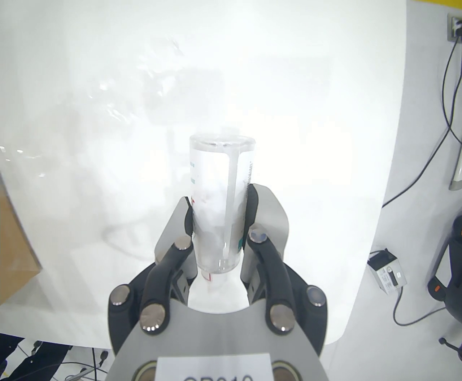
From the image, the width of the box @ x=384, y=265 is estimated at 14 cm.
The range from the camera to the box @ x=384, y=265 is 84 cm.
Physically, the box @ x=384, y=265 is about 22 cm in length.
